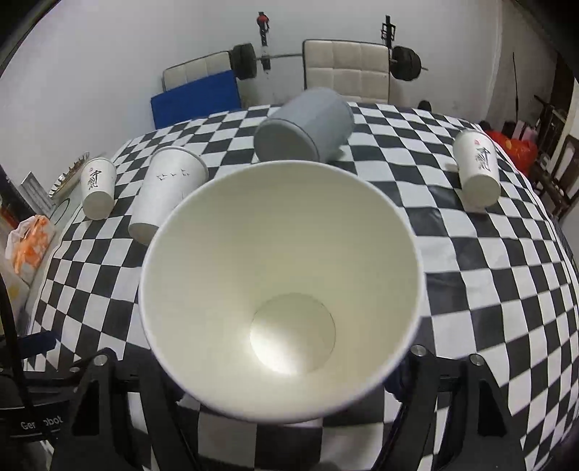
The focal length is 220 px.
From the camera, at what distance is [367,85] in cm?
80.9

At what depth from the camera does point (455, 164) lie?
0.846ft

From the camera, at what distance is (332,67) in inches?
30.68

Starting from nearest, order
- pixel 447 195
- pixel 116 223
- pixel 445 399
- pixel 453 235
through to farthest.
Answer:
1. pixel 445 399
2. pixel 453 235
3. pixel 447 195
4. pixel 116 223

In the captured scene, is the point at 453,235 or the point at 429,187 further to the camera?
the point at 429,187

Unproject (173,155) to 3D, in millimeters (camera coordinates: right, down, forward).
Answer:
(-119, -93, 194)

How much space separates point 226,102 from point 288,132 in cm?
100.2

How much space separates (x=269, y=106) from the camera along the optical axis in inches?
15.65

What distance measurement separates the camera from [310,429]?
0.375ft

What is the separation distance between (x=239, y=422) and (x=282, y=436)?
1.26 inches

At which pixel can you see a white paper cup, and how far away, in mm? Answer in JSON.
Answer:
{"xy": [280, 301], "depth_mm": 131}

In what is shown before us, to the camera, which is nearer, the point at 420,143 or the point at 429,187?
the point at 429,187

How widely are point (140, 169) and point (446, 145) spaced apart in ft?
1.795

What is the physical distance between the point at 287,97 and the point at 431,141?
77.96 inches

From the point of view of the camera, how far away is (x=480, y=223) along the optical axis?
195mm

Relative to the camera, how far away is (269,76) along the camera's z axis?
1.608 meters

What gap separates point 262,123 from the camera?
19.8 centimetres

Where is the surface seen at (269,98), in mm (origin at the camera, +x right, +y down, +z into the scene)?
(-179, -1359, 1728)
